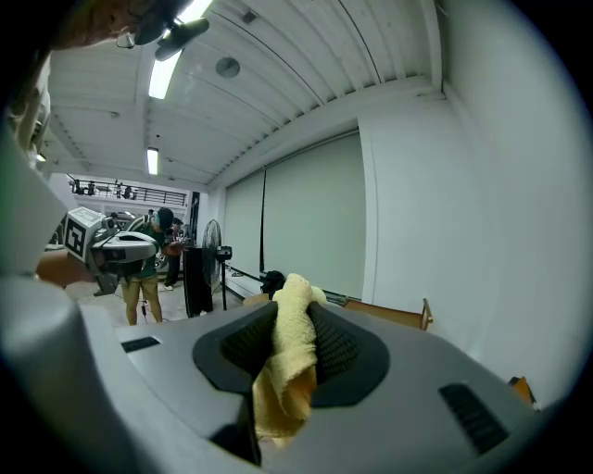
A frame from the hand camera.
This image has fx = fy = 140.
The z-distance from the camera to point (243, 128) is 1.791 m.
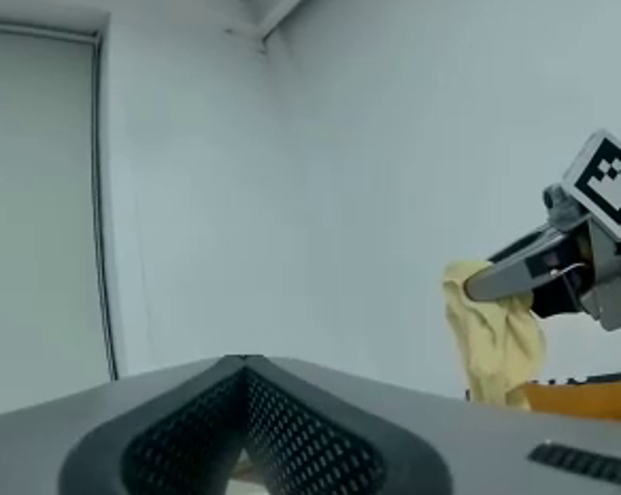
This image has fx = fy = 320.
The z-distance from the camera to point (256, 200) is 1.561 m.
